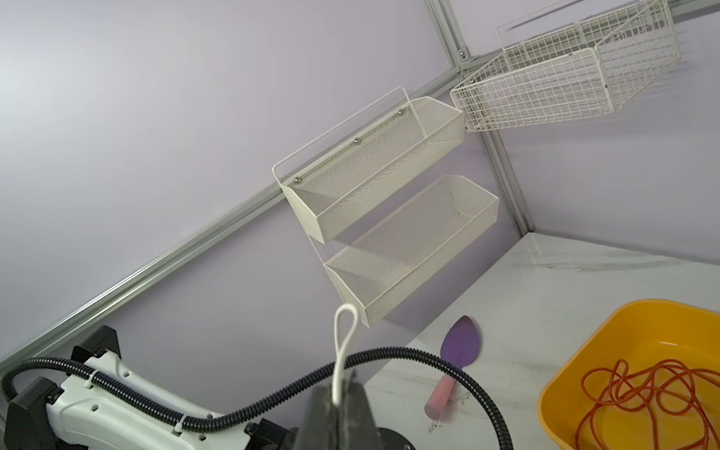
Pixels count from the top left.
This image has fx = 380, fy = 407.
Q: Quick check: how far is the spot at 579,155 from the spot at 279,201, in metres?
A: 0.579 m
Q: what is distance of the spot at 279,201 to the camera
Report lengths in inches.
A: 27.7 in
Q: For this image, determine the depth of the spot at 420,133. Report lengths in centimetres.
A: 80.1 cm
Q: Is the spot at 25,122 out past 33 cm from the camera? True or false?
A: True
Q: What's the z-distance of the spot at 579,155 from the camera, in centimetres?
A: 76.2 cm
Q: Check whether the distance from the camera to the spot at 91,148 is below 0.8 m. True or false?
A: True
